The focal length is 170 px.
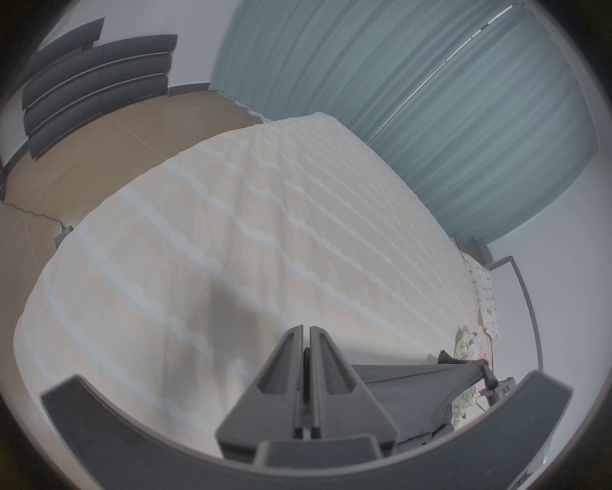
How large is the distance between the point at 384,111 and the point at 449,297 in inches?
50.56

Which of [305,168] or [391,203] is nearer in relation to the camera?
[305,168]

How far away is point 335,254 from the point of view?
0.957ft

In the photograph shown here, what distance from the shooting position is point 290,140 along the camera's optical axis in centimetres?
41.4

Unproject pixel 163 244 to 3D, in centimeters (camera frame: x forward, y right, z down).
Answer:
(15.2, -16.1, 0.0)

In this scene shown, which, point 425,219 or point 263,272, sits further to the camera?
point 425,219

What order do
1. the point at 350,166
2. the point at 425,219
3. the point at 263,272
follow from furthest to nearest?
1. the point at 425,219
2. the point at 350,166
3. the point at 263,272

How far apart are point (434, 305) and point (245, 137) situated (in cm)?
70.2

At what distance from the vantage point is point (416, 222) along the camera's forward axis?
2.208ft

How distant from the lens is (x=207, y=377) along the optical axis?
11.9 centimetres

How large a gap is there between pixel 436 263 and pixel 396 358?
534 millimetres

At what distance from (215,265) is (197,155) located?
0.197 meters

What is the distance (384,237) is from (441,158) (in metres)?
1.256

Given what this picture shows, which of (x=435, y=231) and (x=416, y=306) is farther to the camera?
(x=435, y=231)

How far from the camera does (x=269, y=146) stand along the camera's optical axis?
1.146ft

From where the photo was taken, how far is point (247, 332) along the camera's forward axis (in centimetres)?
16.2

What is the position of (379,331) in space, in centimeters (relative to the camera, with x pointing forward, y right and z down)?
(25.8, 13.1, 15.3)

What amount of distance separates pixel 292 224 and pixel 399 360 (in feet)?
1.077

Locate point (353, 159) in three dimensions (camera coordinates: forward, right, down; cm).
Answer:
(60.9, 19.5, -34.4)

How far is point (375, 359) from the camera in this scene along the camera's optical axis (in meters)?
0.227

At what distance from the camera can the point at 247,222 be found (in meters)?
0.227

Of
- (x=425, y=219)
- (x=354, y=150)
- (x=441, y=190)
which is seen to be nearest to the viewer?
(x=354, y=150)

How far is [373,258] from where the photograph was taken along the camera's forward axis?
34.6cm
